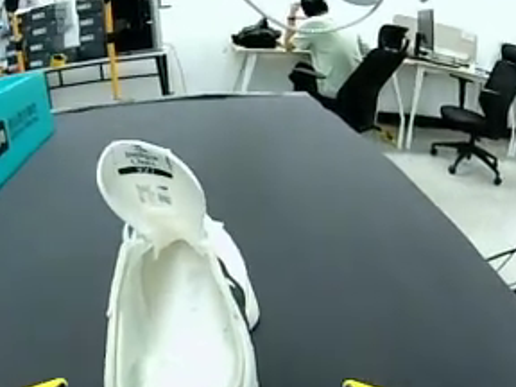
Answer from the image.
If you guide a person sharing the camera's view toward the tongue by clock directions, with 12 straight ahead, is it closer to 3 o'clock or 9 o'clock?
9 o'clock
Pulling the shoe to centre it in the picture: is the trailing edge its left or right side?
Left
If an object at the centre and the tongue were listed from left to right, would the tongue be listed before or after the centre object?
Before
